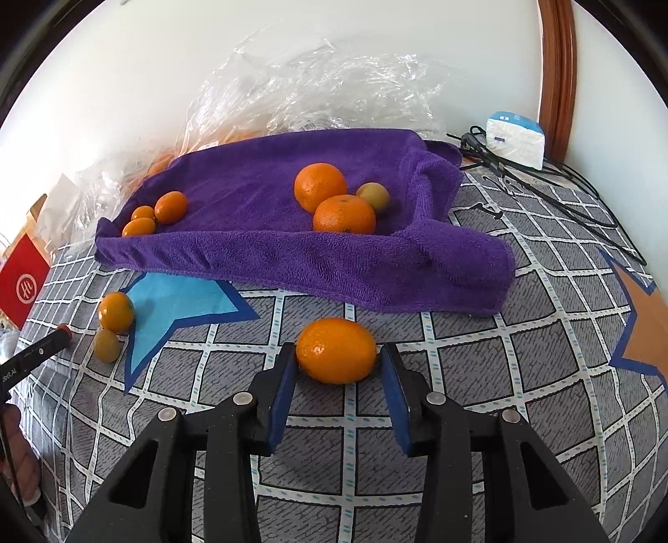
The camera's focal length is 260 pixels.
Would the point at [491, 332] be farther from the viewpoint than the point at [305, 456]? Yes
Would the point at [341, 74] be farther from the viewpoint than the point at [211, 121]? No
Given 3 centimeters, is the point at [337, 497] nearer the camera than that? No
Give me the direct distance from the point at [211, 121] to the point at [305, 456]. Approximately 47.4 centimeters
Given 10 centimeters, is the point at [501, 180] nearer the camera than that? No
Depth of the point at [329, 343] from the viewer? Approximately 10.6 centimeters
